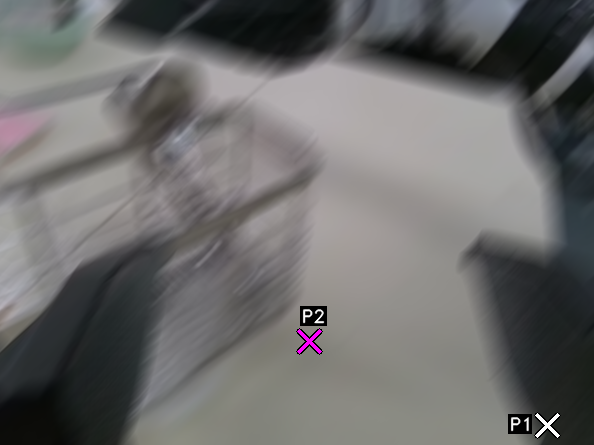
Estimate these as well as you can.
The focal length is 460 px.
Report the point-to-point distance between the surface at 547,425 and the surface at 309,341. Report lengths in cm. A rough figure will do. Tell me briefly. Close to 26 cm.
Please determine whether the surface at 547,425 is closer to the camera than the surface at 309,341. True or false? True.
